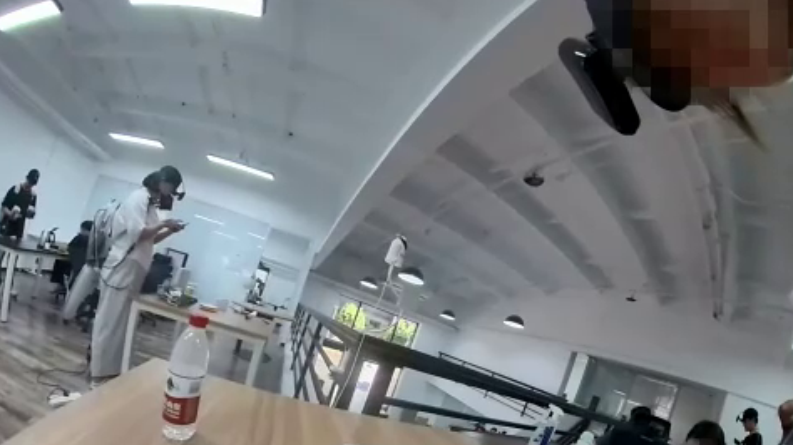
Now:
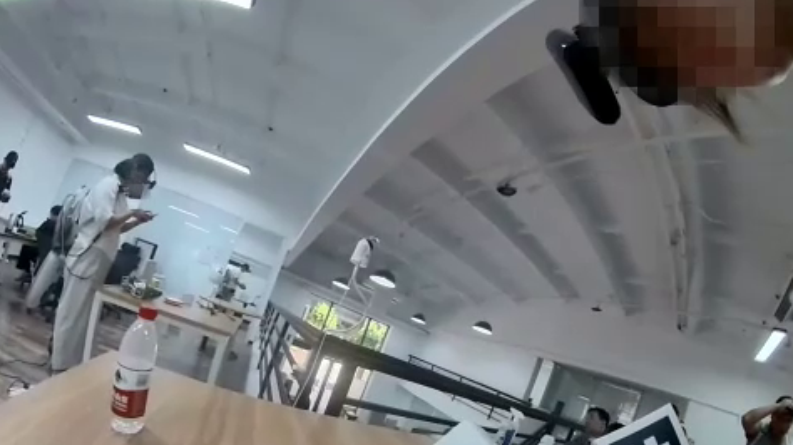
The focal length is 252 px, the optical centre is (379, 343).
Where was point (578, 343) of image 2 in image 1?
[613, 335]
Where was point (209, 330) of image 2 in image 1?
[246, 334]
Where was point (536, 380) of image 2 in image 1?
[570, 375]
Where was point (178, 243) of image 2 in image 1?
[207, 251]
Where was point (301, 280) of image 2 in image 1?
[330, 281]
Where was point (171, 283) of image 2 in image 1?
[204, 290]
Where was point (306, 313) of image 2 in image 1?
[335, 313]
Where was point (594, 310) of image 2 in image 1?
[629, 300]
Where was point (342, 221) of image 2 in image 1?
[368, 221]
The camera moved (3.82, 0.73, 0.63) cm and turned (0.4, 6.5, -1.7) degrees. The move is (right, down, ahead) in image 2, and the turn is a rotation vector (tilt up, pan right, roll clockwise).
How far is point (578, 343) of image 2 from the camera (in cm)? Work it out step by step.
Match in image 1: (613, 335)
Lens distortion: too large to triangulate
Depth by eye: about 472.0 cm
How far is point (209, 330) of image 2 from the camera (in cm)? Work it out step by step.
Match in image 1: (246, 334)
Lens distortion: too large to triangulate
Depth by eye: about 144.9 cm
